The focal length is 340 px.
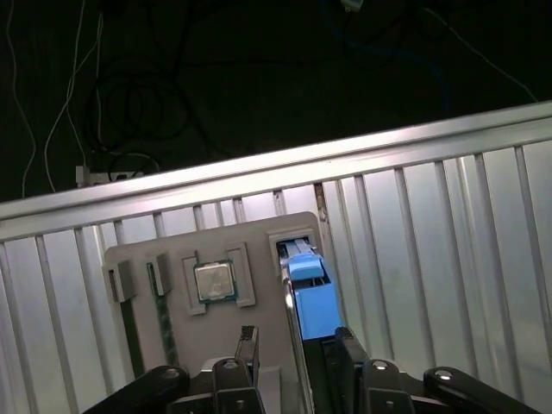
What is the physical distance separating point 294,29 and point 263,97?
25.0cm

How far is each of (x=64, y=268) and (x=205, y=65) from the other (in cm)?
99.0

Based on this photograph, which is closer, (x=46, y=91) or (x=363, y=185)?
(x=363, y=185)

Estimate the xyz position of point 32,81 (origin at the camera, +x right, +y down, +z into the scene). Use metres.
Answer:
(-0.848, -0.453, 1.174)

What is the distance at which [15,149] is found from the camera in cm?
118.0

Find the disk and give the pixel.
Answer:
(313, 297)

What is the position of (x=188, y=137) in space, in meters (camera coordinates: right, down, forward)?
(-0.299, -0.253, 1.163)

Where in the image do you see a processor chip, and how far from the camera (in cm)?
[213, 281], 31.2 cm

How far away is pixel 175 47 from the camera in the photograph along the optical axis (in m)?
1.152

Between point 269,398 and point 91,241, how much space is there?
0.222 meters

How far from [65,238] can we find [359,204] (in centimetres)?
28.9

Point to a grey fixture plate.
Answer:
(260, 237)

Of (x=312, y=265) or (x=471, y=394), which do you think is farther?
(x=312, y=265)

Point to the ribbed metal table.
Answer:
(432, 207)

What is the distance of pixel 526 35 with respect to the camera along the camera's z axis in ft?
3.783

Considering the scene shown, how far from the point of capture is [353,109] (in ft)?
3.802

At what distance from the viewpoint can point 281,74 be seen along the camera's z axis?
3.783ft

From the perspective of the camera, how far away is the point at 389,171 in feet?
1.085

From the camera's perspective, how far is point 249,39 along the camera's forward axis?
1.147m

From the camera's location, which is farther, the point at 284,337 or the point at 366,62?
the point at 366,62

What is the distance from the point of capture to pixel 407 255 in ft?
1.092
